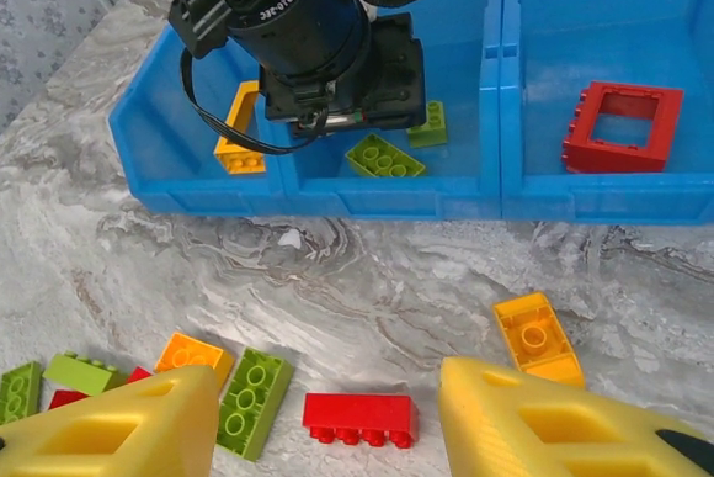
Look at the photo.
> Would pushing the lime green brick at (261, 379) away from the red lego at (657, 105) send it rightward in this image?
no
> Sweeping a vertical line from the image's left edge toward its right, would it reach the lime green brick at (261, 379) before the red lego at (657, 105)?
yes
